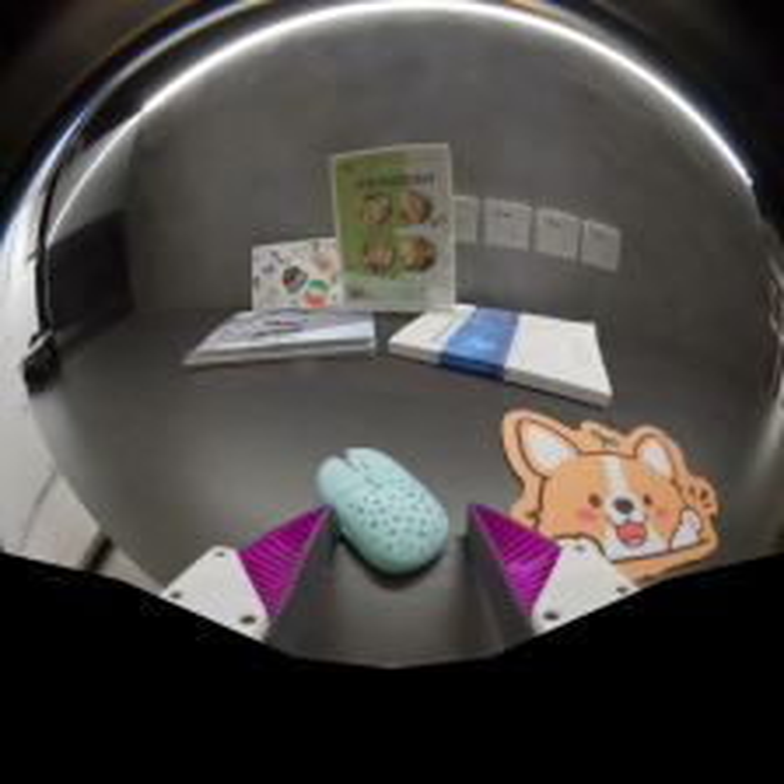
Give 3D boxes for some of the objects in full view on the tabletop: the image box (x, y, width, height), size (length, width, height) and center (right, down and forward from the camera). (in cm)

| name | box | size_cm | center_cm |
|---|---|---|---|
| mint green computer mouse | [318, 448, 130, 126] | [9.0, 5.2, 4.0] | [-0.9, 7.6, 17.9] |

